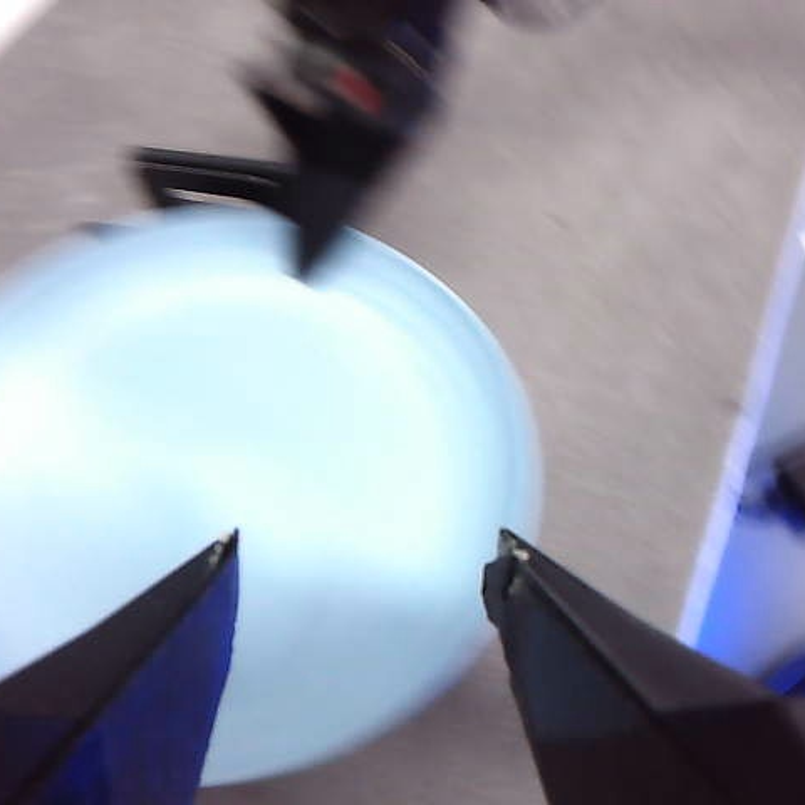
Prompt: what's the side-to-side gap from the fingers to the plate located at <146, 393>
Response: It comes to 8.3 cm left.

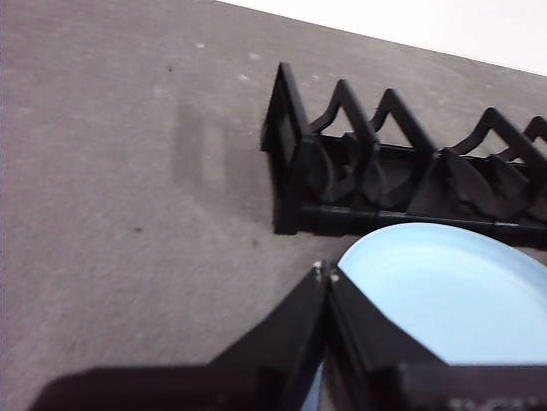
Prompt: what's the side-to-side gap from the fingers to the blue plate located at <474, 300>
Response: It comes to 10.5 cm right.

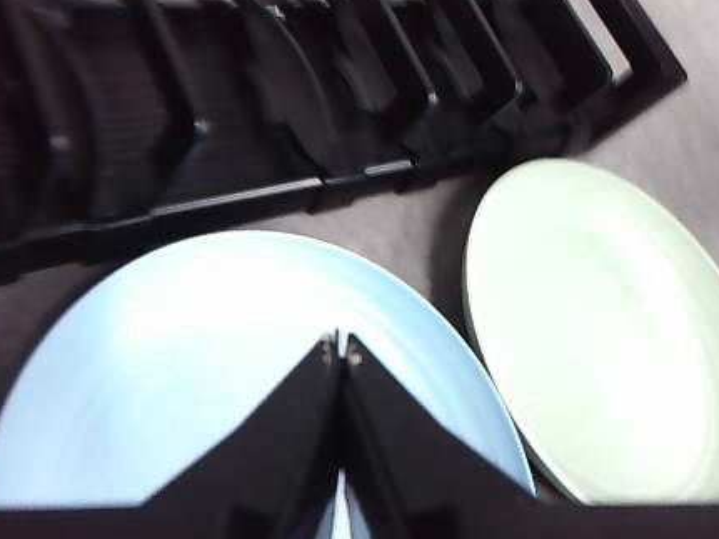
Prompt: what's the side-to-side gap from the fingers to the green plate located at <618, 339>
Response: It comes to 14.9 cm right.

